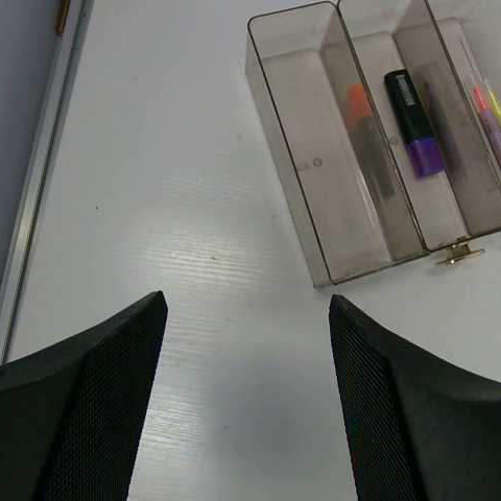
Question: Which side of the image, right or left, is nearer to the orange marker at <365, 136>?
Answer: right

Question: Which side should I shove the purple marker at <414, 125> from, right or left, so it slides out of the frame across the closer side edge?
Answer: left

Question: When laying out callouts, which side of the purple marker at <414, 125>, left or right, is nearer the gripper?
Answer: left

